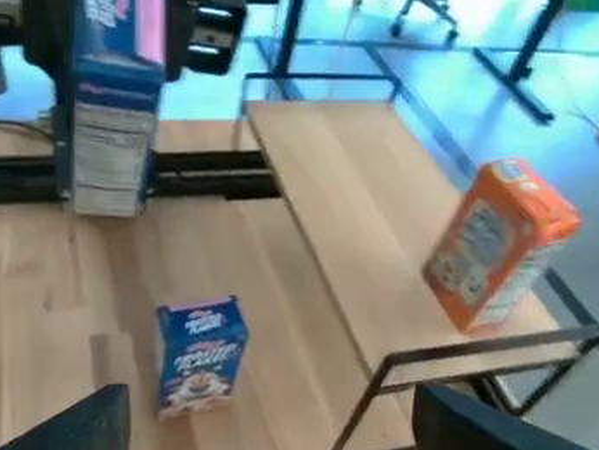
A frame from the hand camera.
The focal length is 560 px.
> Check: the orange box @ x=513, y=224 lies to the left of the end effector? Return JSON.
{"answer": false}
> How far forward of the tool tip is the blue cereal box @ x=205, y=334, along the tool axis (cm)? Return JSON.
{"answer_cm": 33.3}
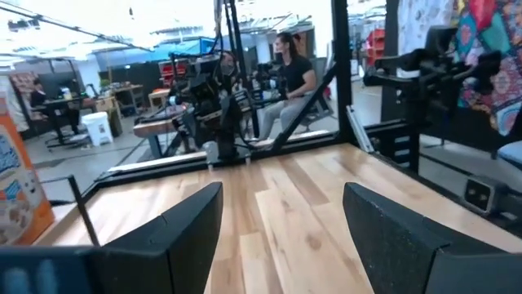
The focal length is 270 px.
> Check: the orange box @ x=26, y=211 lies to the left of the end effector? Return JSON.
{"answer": true}
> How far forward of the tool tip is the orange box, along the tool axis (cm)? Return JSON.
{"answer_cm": 9.0}
